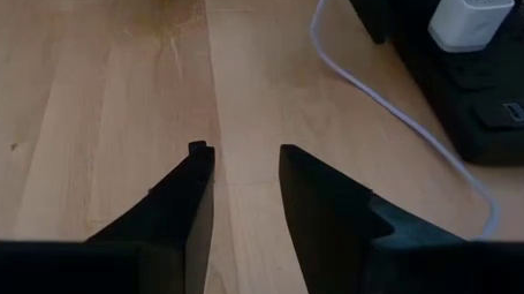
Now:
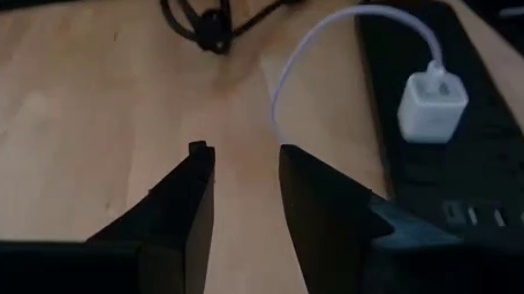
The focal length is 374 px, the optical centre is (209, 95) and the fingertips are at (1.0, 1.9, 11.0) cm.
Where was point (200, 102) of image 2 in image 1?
[136, 39]
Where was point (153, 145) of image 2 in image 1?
[76, 83]
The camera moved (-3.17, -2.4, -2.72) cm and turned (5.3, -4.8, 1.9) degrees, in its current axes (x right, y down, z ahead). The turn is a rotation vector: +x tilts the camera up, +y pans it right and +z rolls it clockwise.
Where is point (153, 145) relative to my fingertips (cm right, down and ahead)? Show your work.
Match in image 1: (76, 83)
Lens distortion: small
With the camera's turn undone = (76, 83) rotated by (-5.3, 4.8, -1.9) degrees = (110, 121)
Parallax in x = 110 - 153 = -43 px
Pixels from centre = 110 - 209 = -99 px
Depth = (focal length * move right - pixels from centre * move ahead) / parallax = (374 * (-3.17) - (-99) * (-2.72)) / (-43) = (-1185.58 - 269.28) / (-43) = -1454.86 / (-43) = 33.8 cm
Right of the camera = (x - centre x) * depth / focal length = (153 - 209) * 33.8 / 374 = -5.1 cm
Down from the camera = (y - centre y) * depth / focal length = (145 - 95) * 33.8 / 374 = 4.5 cm
From the fingertips = (right, down, depth) - fingertips = (-5.1, 4.5, 33.8) - (1.0, 1.9, 11.0) = (-6.1, 2.6, 22.8) cm
Would the fingertips close on that exact spot? no
